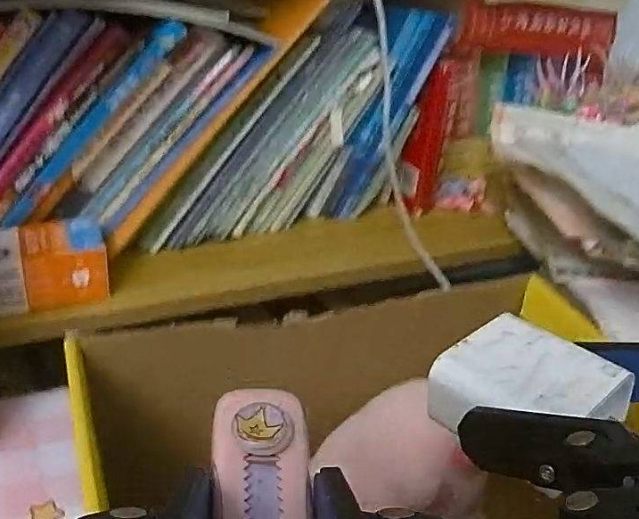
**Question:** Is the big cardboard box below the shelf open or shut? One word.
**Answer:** Open

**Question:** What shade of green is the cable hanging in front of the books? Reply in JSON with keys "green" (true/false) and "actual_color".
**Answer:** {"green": false, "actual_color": "white"}

**Question:** How far off is the point at 389,168 from whoever took this picture?
**Answer:** 57.7 cm

**Question:** Would you say the point at 345,201 or the cardboard box at 178,386 is farther from the camera?
**Answer:** the point at 345,201

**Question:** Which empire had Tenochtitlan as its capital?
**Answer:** The Aztec Empire

**Question:** Is the pink utility knife at 265,511 further away from the camera than the point at 96,497? Reply YES or NO.
**Answer:** NO

**Question:** Report the depth value at the wooden bookshelf at 125,279.
**Answer:** 46.7 cm

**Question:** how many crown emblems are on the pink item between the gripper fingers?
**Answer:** There is one crown emblem on it.

